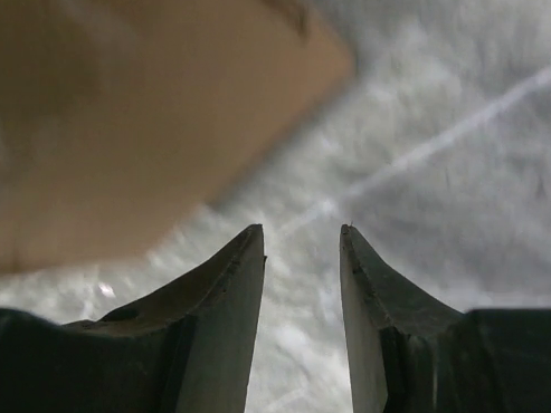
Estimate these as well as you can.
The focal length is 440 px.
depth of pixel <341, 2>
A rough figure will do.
Depth: 15 centimeters.

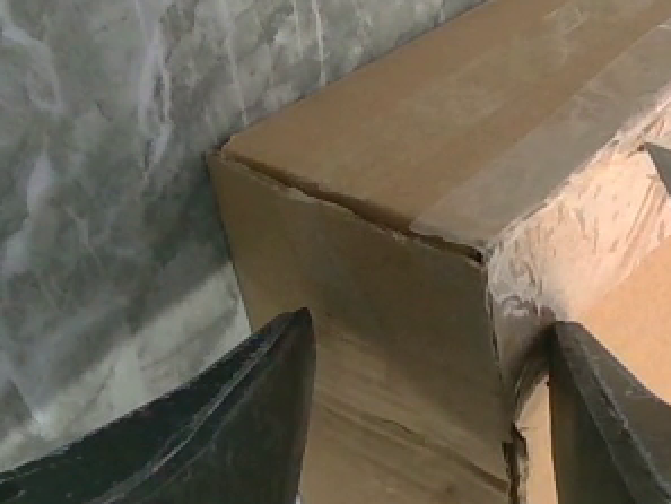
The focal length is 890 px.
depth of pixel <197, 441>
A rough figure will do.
Depth: 9 centimeters.

